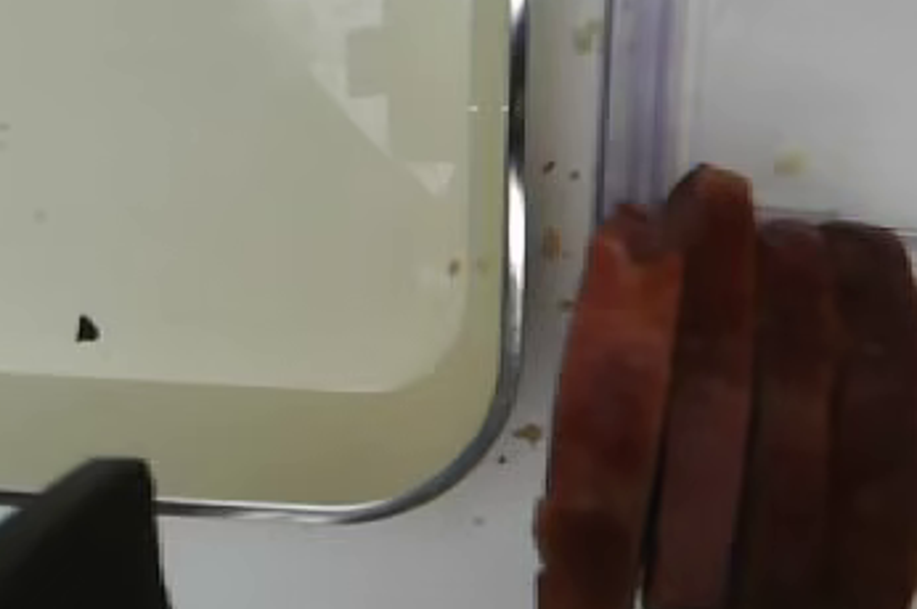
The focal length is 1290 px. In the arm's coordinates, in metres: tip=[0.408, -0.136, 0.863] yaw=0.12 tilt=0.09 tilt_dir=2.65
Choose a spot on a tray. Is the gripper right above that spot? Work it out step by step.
Tray: pixel (157, 9)
Where the gripper would land: (621, 461)
Gap right in the picture ~ -0.077 m
Gap up in the picture ~ 0.032 m
Picture right, in the arm's axes = (cos(yaw), sin(yaw)) = (cos(0.12), sin(0.12)) = (0.993, 0.120)
Picture up, in the arm's axes = (-sin(yaw), cos(yaw)) = (-0.120, 0.993)
Move = gap right * picture right + gap up * picture up = -0.077 * (0.993, 0.120) + 0.032 * (-0.120, 0.993) = (-0.080, 0.023) m
New position = tip + move = (0.408, -0.136) + (-0.080, 0.023) = (0.328, -0.113) m
Distance to move = sqrt((-0.080)**2 + 0.023**2) = 0.083 m
Lined up (within 0.02 m)? 0.083 >= 0.02, so no
